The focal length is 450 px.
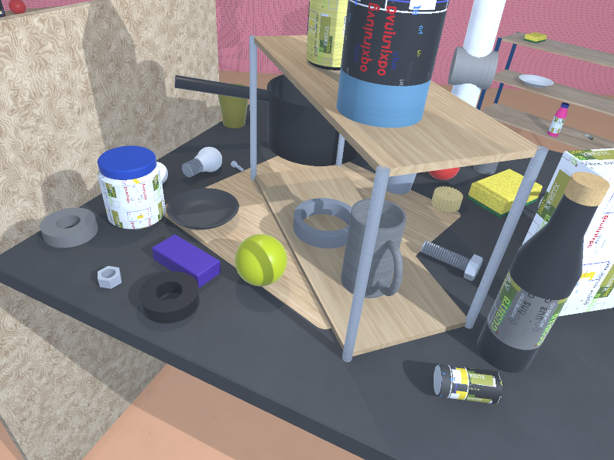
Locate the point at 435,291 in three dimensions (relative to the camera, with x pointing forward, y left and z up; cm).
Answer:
(59.1, -16.8, -8.0)

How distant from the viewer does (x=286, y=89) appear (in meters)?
0.94

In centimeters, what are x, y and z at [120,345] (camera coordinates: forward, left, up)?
(123.1, 50.8, -31.4)

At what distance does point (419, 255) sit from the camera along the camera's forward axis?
2.171 feet

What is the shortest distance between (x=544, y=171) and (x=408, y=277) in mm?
484

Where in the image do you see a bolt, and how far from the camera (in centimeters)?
[454,259], 62.9 centimeters

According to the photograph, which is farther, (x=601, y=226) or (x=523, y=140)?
(x=601, y=226)

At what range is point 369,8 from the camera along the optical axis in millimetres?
376

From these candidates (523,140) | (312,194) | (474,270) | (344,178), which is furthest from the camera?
(344,178)

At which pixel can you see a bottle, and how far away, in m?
(541, 278), 0.428 m

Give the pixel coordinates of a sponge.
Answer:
[500, 192]

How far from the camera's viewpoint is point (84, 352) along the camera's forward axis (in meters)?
1.11

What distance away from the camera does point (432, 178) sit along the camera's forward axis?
848 mm

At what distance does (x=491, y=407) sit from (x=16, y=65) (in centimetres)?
85.2

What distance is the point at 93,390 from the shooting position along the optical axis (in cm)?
118.3

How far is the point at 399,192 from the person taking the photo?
79.3 centimetres

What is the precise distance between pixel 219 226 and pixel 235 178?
0.536ft

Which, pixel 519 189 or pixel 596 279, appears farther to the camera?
pixel 596 279

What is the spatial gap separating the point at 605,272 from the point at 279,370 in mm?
406

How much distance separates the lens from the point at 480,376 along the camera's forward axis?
1.507ft
